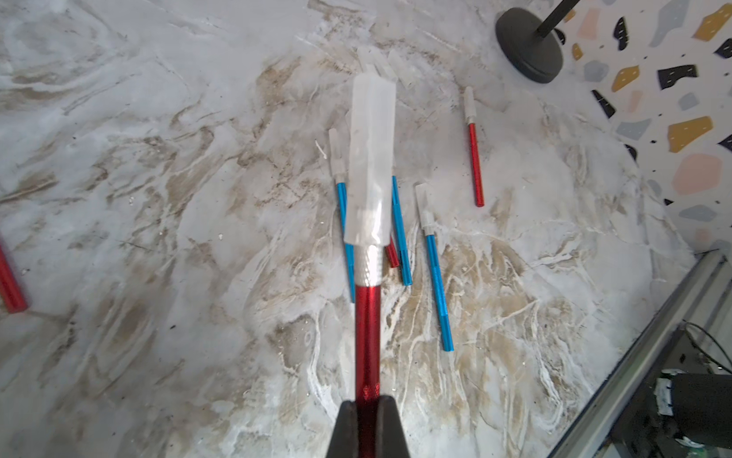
which one closer to camera, the spot at pixel 588,371 or the red carving knife at 367,333? The red carving knife at 367,333
which one closer to camera, the spot at pixel 568,114 or the spot at pixel 152,133? The spot at pixel 152,133
which one closer to camera, the spot at pixel 476,276 or the spot at pixel 375,406? The spot at pixel 375,406
